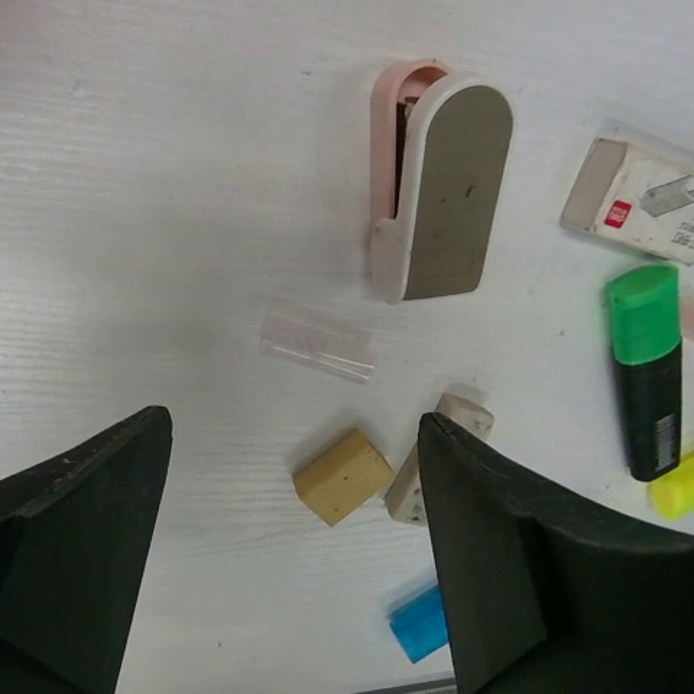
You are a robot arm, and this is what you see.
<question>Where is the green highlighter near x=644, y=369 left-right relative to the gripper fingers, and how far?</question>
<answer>right by 13.4 cm</answer>
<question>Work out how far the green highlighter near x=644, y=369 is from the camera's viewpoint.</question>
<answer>21.8 cm</answer>
